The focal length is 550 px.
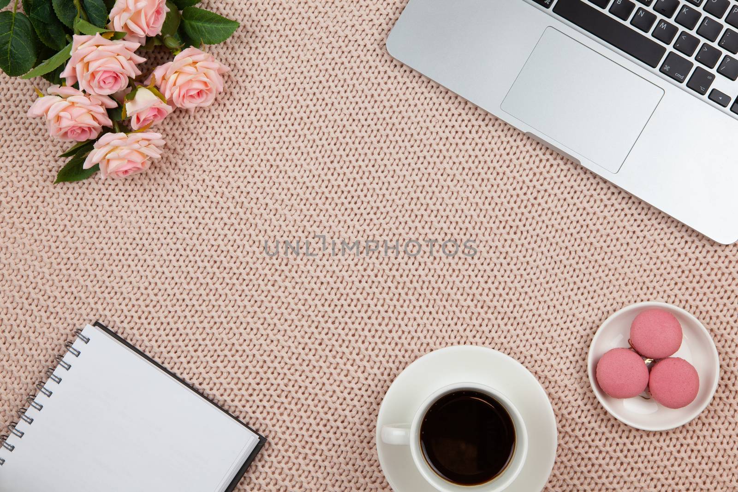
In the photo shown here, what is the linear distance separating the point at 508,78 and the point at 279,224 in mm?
311

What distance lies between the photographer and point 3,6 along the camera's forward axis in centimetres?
56

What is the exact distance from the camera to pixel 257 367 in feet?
2.13

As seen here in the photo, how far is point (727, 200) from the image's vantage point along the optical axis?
1.96ft

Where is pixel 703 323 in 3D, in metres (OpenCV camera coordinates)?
(0.38, 0.09, 0.63)

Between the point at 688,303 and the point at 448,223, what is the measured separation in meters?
0.29

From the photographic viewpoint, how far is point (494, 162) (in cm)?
64

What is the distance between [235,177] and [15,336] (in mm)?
327

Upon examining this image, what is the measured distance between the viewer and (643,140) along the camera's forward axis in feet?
1.98

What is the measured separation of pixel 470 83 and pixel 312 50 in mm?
192

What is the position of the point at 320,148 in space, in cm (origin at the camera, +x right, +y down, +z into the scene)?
(-6, -12, 65)

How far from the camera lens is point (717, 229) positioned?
604 millimetres

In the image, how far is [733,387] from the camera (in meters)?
0.63

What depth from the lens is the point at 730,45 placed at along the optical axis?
59cm

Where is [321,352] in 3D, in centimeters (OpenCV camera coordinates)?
(-6, 13, 65)

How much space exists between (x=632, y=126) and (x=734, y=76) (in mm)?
114

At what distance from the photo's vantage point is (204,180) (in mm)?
657

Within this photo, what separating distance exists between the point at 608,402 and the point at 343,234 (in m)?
0.35
